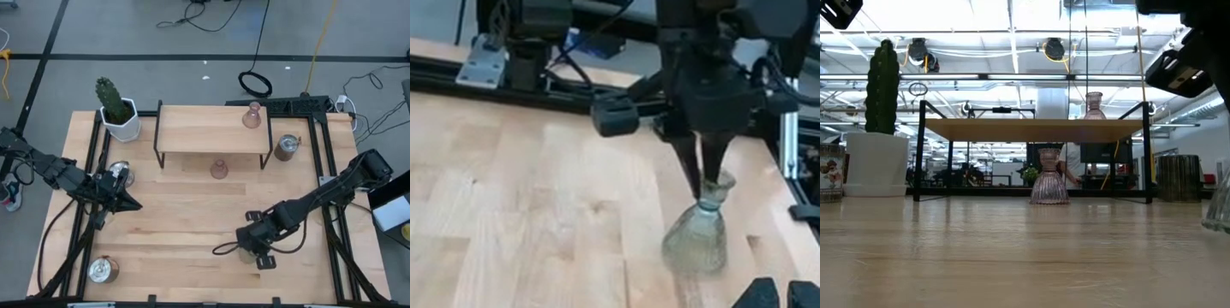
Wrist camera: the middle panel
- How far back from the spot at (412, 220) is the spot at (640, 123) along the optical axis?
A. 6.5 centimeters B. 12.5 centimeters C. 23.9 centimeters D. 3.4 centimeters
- C
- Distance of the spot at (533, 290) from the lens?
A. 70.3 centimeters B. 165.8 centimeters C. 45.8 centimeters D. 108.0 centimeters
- C
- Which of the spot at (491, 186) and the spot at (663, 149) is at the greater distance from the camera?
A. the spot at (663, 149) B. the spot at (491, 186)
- A
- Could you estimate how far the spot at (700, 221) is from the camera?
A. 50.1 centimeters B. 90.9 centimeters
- A
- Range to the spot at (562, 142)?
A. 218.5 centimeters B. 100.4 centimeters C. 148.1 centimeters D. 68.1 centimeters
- D
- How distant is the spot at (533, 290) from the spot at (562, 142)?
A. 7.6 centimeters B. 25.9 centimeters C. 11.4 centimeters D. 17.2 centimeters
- B
